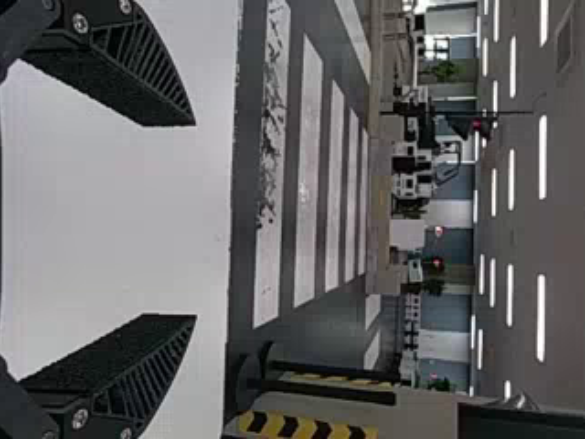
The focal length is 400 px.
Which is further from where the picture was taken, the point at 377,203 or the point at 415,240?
the point at 415,240

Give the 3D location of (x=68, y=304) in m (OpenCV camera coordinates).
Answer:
(-0.197, 0.075, 0.372)

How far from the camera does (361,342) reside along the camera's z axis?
6.21m

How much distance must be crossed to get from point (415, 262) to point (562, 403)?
8.65m

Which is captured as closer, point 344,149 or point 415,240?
point 344,149

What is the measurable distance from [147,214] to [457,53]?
14909 millimetres

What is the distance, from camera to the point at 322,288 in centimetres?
398.8

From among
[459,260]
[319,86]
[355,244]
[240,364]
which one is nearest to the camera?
[240,364]

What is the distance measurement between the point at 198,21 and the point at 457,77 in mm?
14459

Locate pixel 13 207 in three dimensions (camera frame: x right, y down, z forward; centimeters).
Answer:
(-21.3, -0.9, 32.8)

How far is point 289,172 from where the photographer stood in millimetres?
3036

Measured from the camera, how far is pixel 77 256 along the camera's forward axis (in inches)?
15.00

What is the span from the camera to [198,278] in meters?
0.56

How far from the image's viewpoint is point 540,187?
5.62 metres

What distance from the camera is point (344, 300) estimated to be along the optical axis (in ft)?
16.22

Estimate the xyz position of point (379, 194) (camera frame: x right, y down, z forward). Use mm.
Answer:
(1588, -449, 7092)

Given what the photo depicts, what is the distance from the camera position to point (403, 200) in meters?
9.84

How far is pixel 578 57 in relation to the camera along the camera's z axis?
426.4cm

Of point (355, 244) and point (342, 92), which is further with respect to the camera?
point (355, 244)

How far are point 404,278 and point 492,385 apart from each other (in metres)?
3.84

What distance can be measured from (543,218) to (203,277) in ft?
20.59

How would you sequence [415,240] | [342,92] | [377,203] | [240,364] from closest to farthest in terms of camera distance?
[240,364] → [342,92] → [377,203] → [415,240]

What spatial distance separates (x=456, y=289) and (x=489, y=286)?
11.381ft
